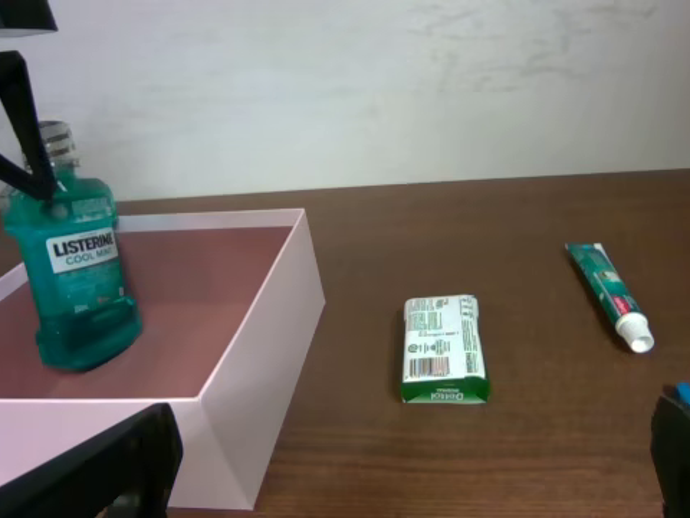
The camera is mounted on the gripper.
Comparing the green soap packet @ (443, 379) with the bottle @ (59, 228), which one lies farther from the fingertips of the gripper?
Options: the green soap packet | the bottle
the bottle
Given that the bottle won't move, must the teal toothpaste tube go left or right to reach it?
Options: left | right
left
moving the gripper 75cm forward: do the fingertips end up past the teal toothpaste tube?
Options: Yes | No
Yes
